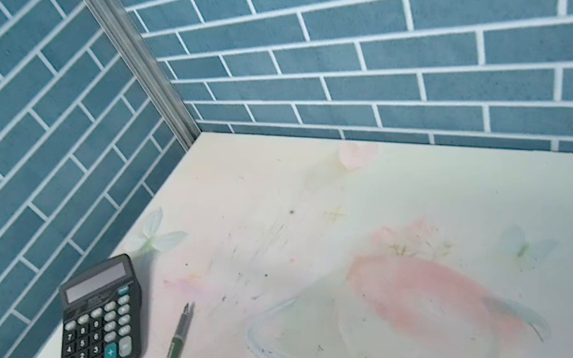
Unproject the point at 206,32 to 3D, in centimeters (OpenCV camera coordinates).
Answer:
(-11.2, -18.4, 62.0)

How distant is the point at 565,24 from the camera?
1.319ft

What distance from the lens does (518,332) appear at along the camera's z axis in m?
0.366

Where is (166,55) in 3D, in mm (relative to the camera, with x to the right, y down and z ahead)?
(-192, -178, 700)

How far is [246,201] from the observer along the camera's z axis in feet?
1.987

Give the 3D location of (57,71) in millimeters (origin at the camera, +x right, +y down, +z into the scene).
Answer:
(-332, -143, 621)

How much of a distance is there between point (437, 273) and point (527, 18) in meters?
0.219

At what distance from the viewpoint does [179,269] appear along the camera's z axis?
0.566m

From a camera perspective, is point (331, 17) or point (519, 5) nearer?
point (519, 5)

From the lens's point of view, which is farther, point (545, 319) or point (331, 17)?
point (331, 17)

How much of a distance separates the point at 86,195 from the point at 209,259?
0.256 m

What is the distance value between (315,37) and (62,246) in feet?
1.534

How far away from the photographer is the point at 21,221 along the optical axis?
0.588 metres

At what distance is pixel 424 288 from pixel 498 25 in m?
0.231

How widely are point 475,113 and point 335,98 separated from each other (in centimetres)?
16.6

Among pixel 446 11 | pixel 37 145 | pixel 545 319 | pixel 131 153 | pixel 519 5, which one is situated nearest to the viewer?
pixel 545 319

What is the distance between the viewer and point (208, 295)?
51.6 centimetres

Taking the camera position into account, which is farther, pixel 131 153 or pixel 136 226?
pixel 131 153

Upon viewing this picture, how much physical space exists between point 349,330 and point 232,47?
38.7cm

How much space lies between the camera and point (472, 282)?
16.11 inches

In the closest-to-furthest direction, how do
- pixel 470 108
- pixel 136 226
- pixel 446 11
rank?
pixel 446 11
pixel 470 108
pixel 136 226

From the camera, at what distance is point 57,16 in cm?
61.8

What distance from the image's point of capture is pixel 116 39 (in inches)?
27.01
